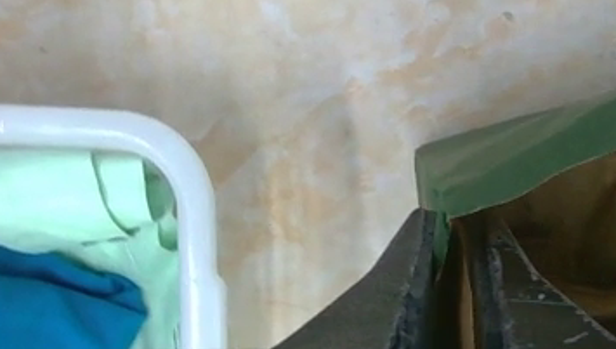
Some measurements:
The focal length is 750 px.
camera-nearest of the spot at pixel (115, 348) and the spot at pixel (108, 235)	The spot at pixel (108, 235)
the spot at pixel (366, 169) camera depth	38 cm
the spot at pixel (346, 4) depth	38 cm
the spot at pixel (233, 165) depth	40 cm
